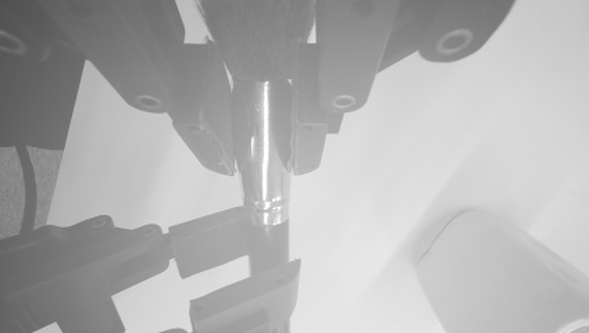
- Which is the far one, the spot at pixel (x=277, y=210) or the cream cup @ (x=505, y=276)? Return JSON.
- {"estimate": "cream cup @ (x=505, y=276)"}
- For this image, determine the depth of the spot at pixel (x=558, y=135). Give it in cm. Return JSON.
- {"estimate_cm": 23.0}
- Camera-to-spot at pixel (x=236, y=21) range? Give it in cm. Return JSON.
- {"estimate_cm": 6.9}
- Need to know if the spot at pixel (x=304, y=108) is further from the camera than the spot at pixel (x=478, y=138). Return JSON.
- {"estimate": false}
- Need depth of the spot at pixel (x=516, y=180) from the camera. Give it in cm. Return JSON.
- {"estimate_cm": 24.3}
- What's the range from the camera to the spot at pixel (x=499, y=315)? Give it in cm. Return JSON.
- {"estimate_cm": 17.8}
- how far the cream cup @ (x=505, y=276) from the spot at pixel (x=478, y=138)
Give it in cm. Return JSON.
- {"estimate_cm": 10.0}
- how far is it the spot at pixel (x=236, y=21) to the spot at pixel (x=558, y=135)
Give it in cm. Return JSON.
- {"estimate_cm": 26.9}
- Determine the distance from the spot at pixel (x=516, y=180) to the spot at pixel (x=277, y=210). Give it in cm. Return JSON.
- {"estimate_cm": 23.8}
